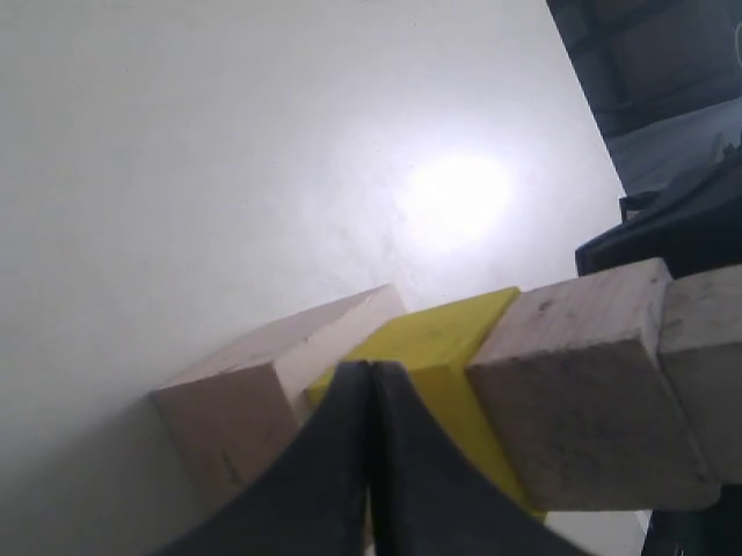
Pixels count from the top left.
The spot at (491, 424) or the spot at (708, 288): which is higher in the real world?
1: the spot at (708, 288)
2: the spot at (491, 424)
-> 1: the spot at (708, 288)
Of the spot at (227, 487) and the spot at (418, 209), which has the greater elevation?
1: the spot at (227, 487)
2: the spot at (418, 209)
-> 1: the spot at (227, 487)
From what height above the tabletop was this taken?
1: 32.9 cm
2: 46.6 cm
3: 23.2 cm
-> 3: 23.2 cm
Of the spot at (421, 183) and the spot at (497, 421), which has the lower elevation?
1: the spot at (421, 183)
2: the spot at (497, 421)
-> 1: the spot at (421, 183)
